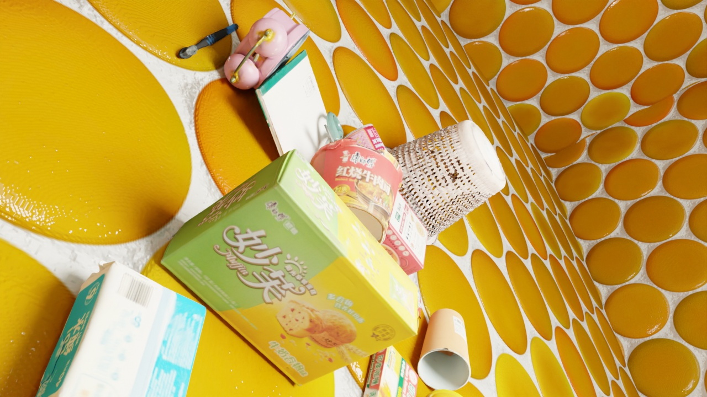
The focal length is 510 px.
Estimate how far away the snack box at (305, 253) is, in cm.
50.4
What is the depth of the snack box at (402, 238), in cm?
88.8
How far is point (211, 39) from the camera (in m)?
0.710
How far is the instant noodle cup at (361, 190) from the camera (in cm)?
71.1
